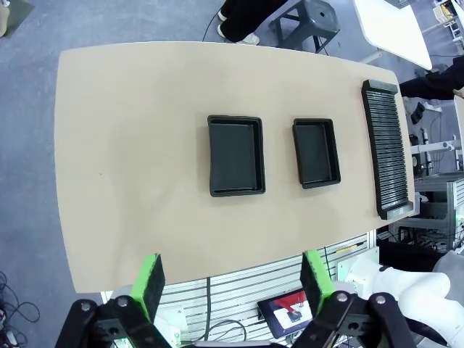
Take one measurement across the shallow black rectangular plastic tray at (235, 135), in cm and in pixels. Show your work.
Real size ≈ 12.7 cm
Opposite edges: (211, 156), (262, 154)
Size in the image = √((262 − 211)² + (156 − 154)²) = 51 px
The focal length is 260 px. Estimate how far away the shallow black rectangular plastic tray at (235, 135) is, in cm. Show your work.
Distance = focal length × real size ÷ size in the image = 260 × 12.7 ÷ 51 = 64.7 cm
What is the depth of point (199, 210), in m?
0.61
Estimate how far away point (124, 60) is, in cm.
55.6
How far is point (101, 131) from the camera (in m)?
0.54
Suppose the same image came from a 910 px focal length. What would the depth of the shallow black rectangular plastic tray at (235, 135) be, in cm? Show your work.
Distance = focal length × real size ÷ size in the image = 910 × 12.7 ÷ 51 = 226.6 cm
